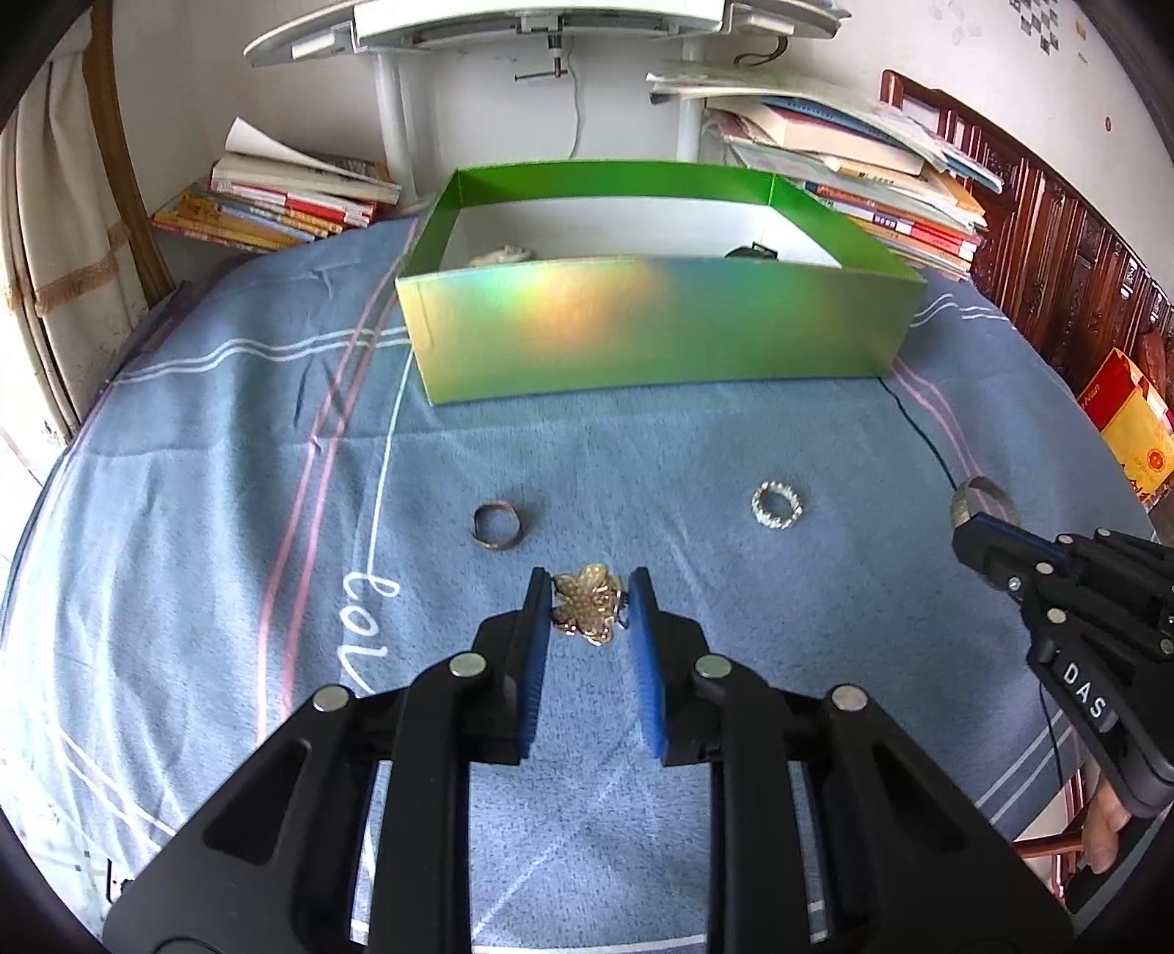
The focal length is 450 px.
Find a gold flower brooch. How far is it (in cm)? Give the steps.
Pixel: (588, 604)
Opposite edges: (586, 639), (589, 563)
Size in pixels = √((589 - 586)² + (639 - 563)²) = 76 px
Real size ≈ 2.2 cm
Depth = focal length × real size / size in pixels = 450 × 2.2 / 76 = 13.0 cm
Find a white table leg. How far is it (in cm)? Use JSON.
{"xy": [393, 118], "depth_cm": 35.9}
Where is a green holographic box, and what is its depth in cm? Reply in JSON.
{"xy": [661, 331], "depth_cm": 20.0}
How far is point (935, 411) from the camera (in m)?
0.22
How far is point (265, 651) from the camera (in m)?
0.13
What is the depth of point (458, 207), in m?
0.29
